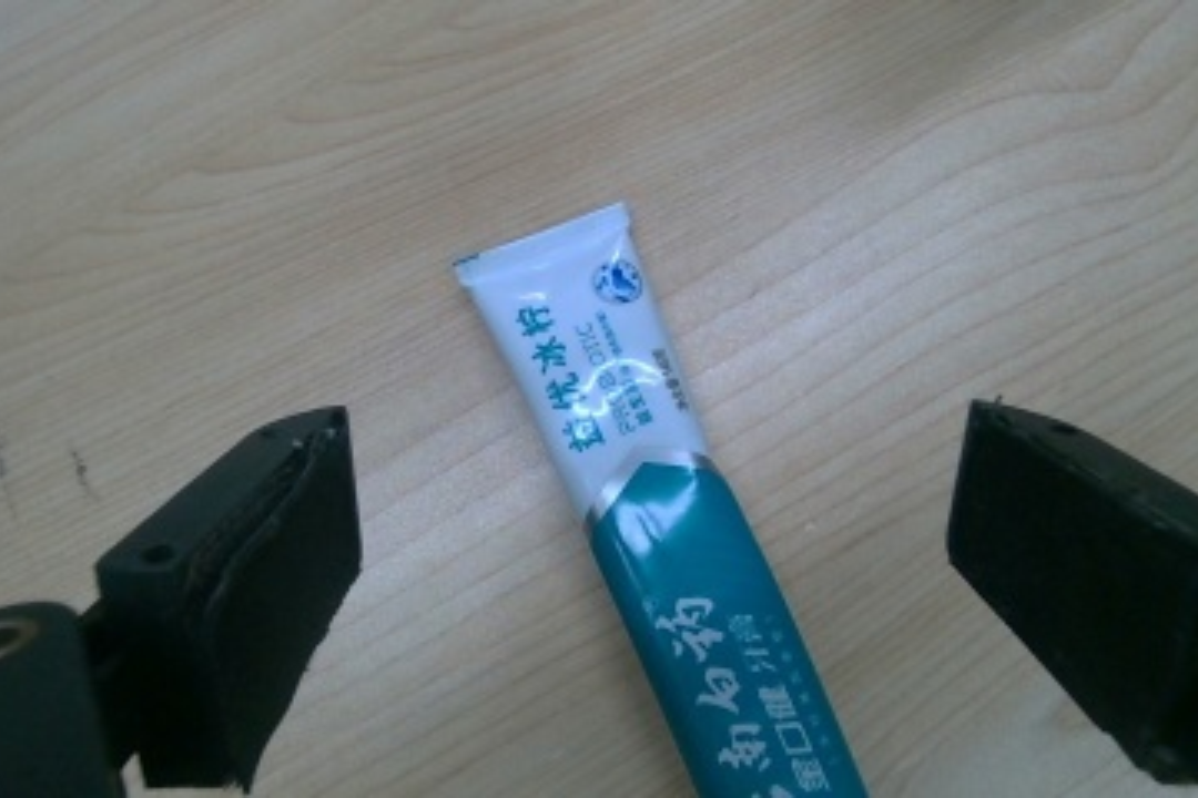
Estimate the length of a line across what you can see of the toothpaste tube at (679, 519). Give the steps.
True size: about 3.3 cm
Endpoints: (595, 555), (734, 497)
Size in pixels = sqrt((734 - 595)^2 + (555 - 497)^2) = 151 px
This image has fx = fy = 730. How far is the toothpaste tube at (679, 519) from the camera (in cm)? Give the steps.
Distance from the camera = focal length * true size / size in pixels = 730 * 3.3 / 151 = 16.0 cm
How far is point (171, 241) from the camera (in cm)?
20.4
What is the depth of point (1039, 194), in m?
0.183
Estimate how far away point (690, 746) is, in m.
0.150
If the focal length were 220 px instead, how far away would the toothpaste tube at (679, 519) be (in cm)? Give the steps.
Distance from the camera = focal length * true size / size in pixels = 220 * 3.3 / 151 = 4.8 cm
